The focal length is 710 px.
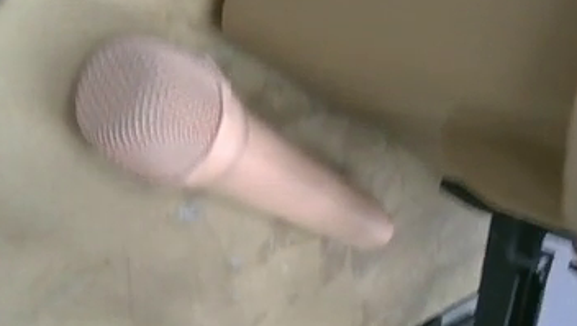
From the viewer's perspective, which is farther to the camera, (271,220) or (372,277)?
(372,277)

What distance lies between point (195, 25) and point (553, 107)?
14.8cm

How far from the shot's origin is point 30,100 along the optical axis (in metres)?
0.234

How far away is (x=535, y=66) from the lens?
200 mm

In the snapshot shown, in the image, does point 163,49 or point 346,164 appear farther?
point 346,164

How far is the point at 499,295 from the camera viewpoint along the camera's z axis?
258 mm

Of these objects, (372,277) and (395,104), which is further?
(372,277)

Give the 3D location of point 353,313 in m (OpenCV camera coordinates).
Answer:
(0.043, 0.101, 0.464)

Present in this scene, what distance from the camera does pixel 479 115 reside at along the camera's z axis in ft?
0.713

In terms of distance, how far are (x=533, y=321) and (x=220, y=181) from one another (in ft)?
0.435

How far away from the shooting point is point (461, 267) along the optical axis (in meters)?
0.601

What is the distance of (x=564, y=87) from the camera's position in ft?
0.630

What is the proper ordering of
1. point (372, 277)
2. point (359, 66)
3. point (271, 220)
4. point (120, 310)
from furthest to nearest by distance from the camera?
1. point (372, 277)
2. point (271, 220)
3. point (120, 310)
4. point (359, 66)

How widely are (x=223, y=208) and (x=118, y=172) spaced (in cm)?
6.8

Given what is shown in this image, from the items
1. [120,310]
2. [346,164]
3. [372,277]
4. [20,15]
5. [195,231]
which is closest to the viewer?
[20,15]

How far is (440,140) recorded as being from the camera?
25.8 centimetres

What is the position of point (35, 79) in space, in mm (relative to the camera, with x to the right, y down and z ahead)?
(-84, -27, 234)

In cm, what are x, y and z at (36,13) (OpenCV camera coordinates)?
(-8.1, -4.7, 22.9)

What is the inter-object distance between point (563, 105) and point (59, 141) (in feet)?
0.535

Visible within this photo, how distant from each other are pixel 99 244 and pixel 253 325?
12.8 centimetres

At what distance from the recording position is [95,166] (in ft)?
0.862

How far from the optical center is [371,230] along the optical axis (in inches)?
15.28

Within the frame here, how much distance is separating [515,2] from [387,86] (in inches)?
2.00
